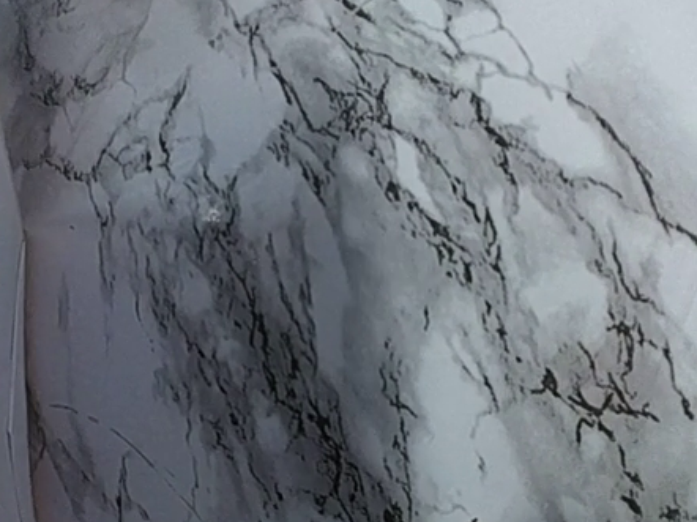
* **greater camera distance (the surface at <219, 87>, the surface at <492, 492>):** The surface at <219, 87>
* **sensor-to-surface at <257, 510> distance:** 12.1 centimetres
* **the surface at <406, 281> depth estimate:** 11.9 centimetres
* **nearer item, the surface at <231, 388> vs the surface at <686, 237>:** The surface at <686, 237>
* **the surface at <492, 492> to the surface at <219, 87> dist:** 12.7 centimetres
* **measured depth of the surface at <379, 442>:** 11.4 centimetres
